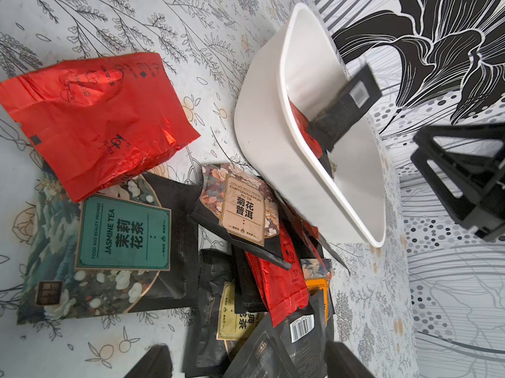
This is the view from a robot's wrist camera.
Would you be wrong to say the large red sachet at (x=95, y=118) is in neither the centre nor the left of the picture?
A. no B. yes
B.

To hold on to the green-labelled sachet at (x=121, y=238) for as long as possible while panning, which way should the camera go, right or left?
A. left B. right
A.

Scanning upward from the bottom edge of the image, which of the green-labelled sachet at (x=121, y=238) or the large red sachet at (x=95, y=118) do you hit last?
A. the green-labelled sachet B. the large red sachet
B.

